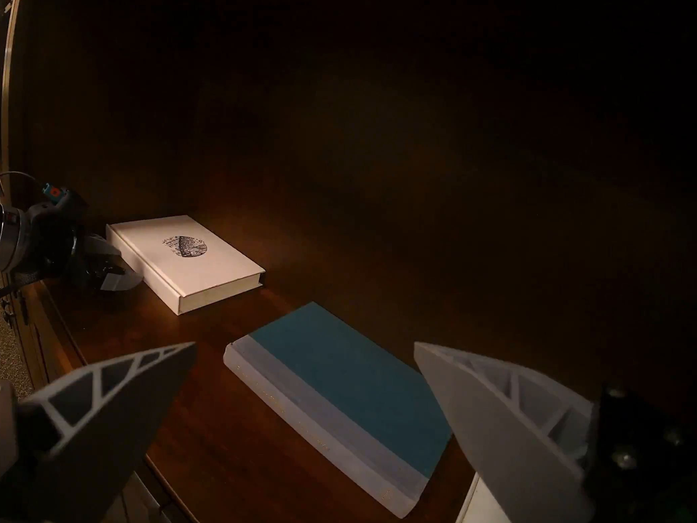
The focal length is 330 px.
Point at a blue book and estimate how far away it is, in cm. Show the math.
Position in the image: (363, 408)
Edges: (267, 325), (434, 468)
Size in the image = √((434 − 267)² + (468 − 325)²) = 220 px
True size ≈ 23.8 cm
Distance from the camera = focal length × true size / size in the image = 330 × 23.8 / 220 = 35.7 cm
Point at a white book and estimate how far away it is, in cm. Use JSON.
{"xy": [185, 263], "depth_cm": 48.6}
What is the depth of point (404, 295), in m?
0.392
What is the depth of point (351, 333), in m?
0.435
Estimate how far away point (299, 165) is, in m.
0.449
